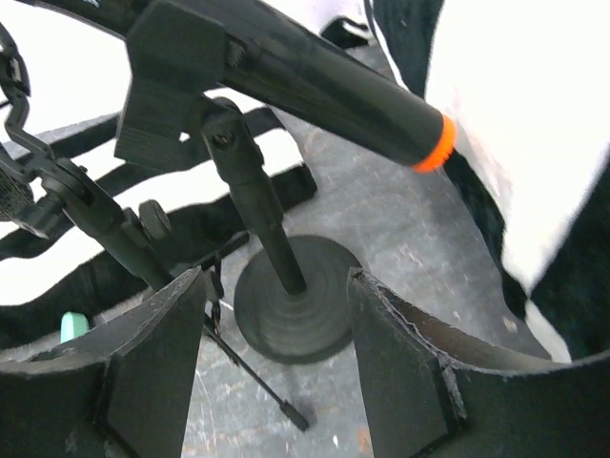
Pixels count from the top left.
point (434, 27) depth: 25 centimeters.
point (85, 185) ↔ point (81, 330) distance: 21 centimeters.
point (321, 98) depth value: 18 centimeters.
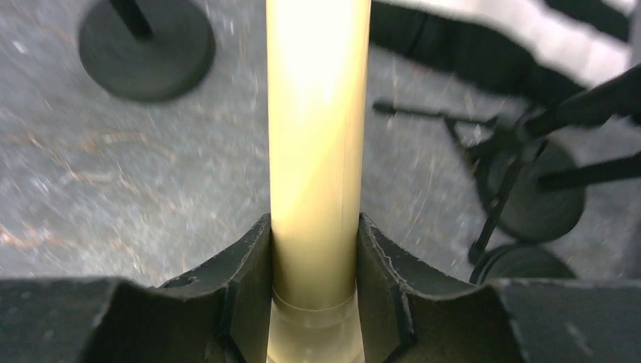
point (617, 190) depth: 34 centimeters.
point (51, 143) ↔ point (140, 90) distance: 8 centimeters.
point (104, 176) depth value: 27 centimeters.
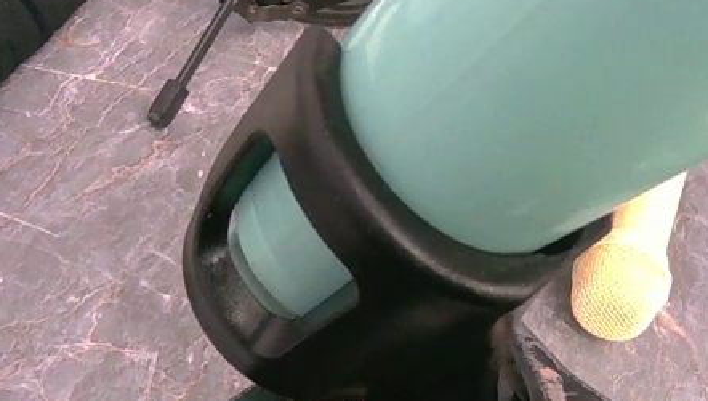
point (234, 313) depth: 9 centimeters.
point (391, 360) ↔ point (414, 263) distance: 2 centimeters.
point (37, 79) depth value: 33 centimeters.
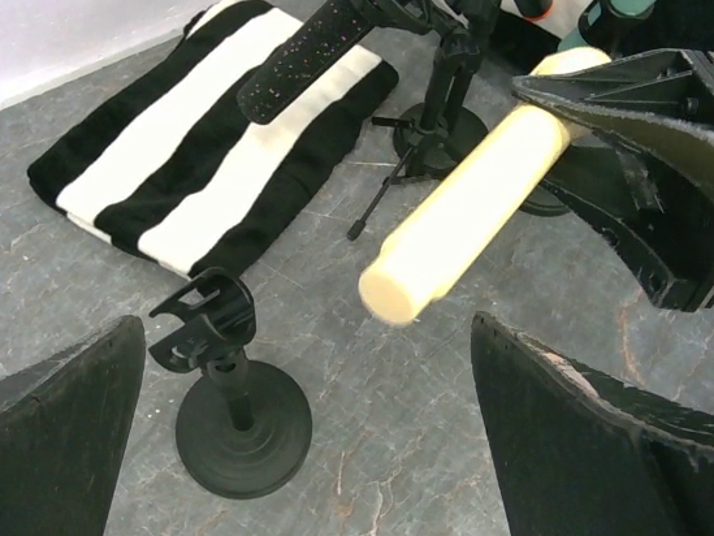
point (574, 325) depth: 55 centimeters.
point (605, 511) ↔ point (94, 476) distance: 9 centimeters.
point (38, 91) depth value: 62 centimeters.
